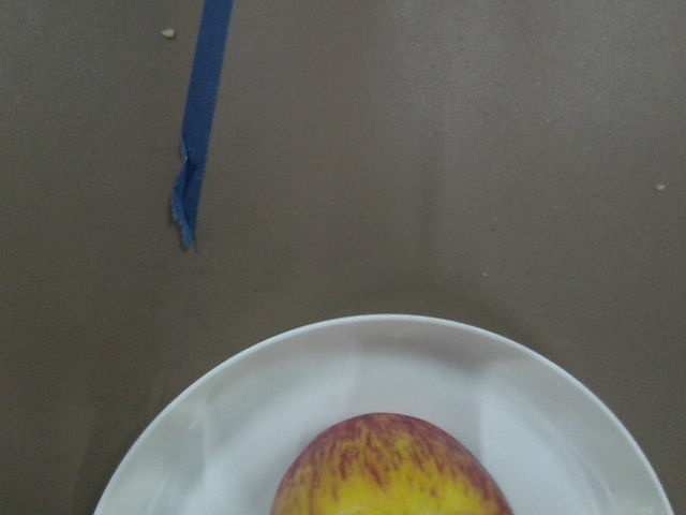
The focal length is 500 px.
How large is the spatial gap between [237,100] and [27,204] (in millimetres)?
78

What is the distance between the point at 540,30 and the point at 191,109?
0.123 metres

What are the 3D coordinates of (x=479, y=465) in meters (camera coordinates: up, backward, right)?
(-0.055, -0.132, 0.036)

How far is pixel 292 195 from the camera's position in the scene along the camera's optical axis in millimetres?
168

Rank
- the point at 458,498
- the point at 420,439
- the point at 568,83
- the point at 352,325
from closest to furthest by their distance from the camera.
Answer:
the point at 458,498 → the point at 420,439 → the point at 352,325 → the point at 568,83

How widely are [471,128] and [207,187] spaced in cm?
9.2

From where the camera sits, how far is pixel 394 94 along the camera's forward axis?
17.0 cm

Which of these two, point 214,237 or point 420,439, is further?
point 214,237

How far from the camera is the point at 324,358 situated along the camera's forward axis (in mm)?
157

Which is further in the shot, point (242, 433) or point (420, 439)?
point (242, 433)

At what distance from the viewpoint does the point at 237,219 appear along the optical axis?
0.167 metres

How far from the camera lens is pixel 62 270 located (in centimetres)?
16.5

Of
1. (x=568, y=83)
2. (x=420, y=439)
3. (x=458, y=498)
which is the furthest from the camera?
(x=568, y=83)

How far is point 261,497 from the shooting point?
16.0 centimetres

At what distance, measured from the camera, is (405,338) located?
0.156m

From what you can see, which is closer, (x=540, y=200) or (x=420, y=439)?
(x=420, y=439)

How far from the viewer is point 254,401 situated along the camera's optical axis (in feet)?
0.515

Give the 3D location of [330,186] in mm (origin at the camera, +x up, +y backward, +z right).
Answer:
(25, -168, -4)

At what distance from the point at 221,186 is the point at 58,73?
0.067 meters

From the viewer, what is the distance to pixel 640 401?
17.0cm

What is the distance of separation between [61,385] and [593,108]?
0.203m

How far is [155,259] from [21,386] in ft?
0.199

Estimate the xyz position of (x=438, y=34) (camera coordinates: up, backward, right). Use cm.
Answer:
(7.7, -17.1, 3.3)
